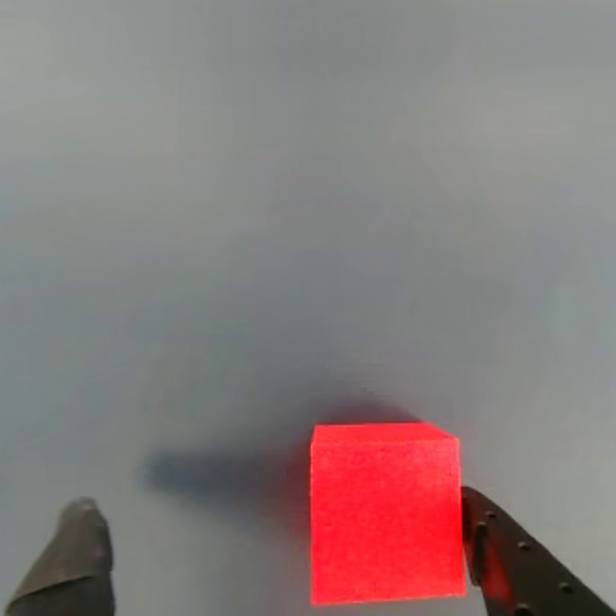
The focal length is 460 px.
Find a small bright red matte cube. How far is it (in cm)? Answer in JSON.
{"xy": [373, 560], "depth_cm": 10.5}
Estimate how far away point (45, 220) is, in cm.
13.8
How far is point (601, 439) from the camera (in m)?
0.139
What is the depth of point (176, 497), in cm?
13.1
